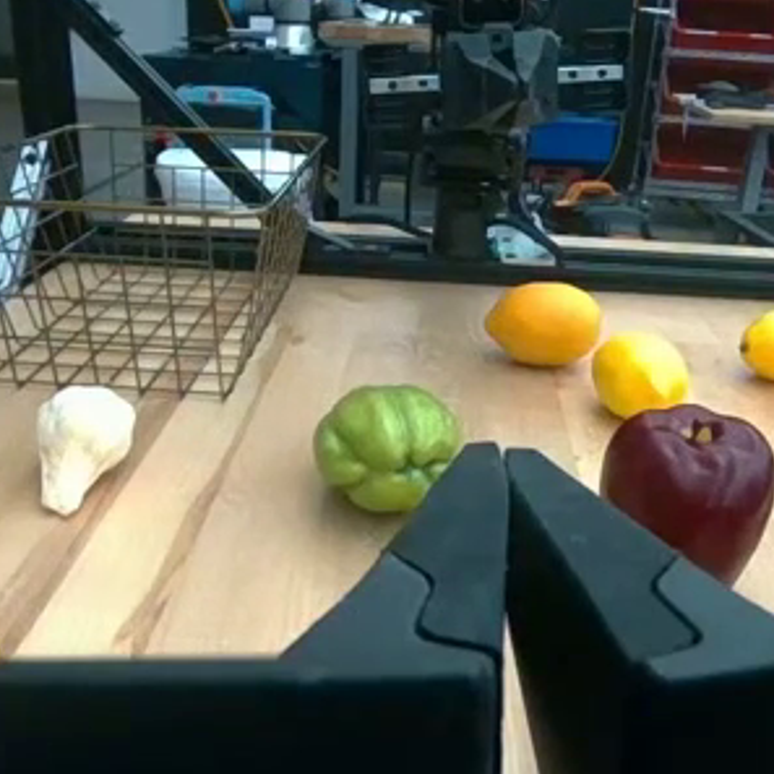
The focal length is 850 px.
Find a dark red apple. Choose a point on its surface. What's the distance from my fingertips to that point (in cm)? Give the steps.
Where the fingertips would meet: at (512, 478), depth ~ 10.9 cm
Dark red apple: at (691, 459), depth ~ 33.1 cm
Ahead = object depth - fingertip depth = 33.1 - 10.9 = 22.2 cm
Right of the fingertips ~ 9.2 cm
Down from the fingertips ~ 3.1 cm
Total distance = sqrt(ahead**2 + right**2 + down**2) = sqrt(22.2**2 + 9.2**2 + 3.1**2) = 24.2 cm
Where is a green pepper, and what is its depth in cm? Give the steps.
Position in the image: (389, 436)
Edges: (346, 494), (422, 392)
Span in the image = sqrt((422 - 346)**2 + (494 - 392)**2) = 127 px
Real span ~ 6.1 cm
Distance from the camera = focal length * real span / span in the image = 850 * 6.1 / 127 = 40.8 cm
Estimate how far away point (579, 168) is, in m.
3.632
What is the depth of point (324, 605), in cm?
35.0
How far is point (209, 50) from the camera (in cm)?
256.3
